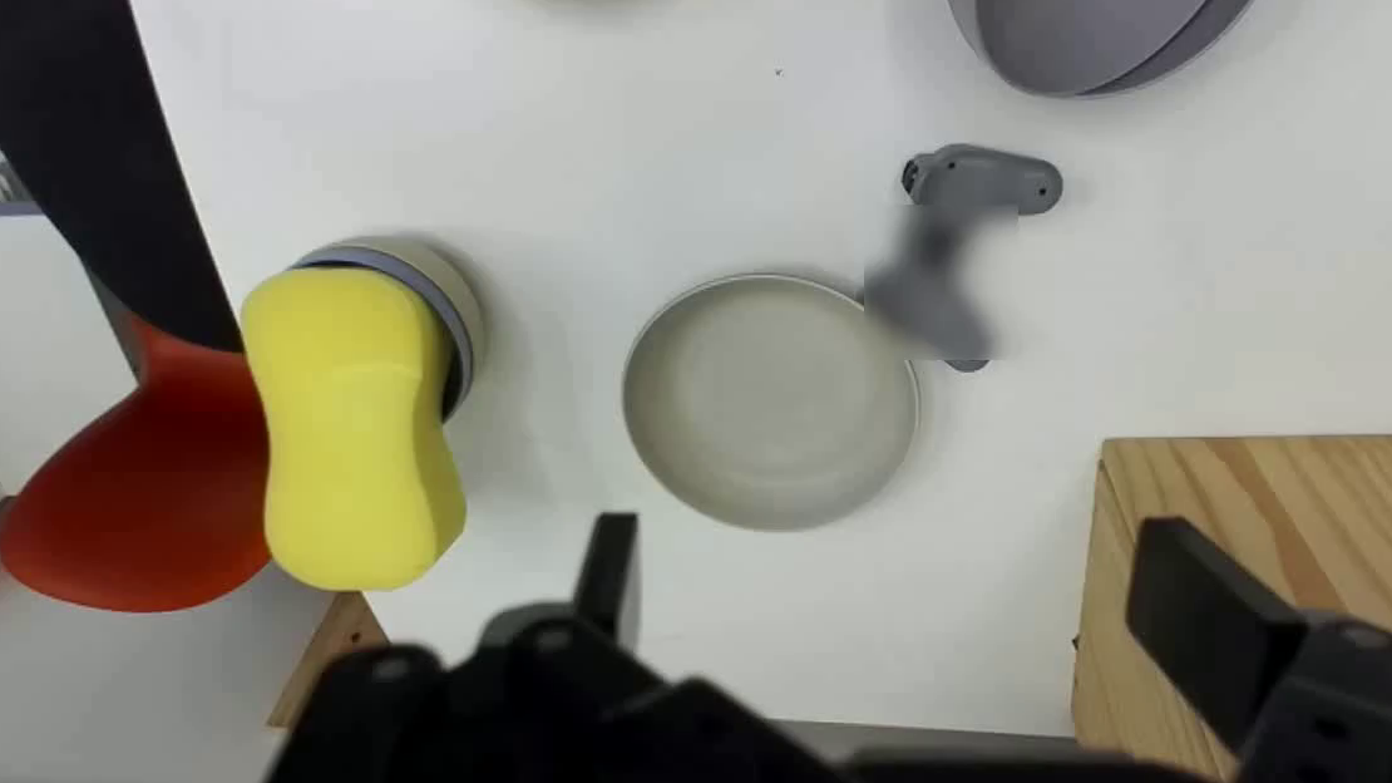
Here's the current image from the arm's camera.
> How long do you think the yellow sponge at (348, 345) is in centimeters? Round it. Write numbers in words.
twenty-two centimetres
> What is the Euclidean distance between the grey plate at (771, 389) and the yellow sponge at (348, 345) in centimeters? Round it. Write numbers in words.
thirty-one centimetres
> would the grey plate at (771, 389) be more than 50 centimetres across
Return a boolean.
false
> teleop here, will the yellow sponge at (348, 345) fit between the pads at 8 centimetres open? Return a boolean.
false
> Need to know the nearer one: the grey plate at (771, 389) or the yellow sponge at (348, 345).
the yellow sponge
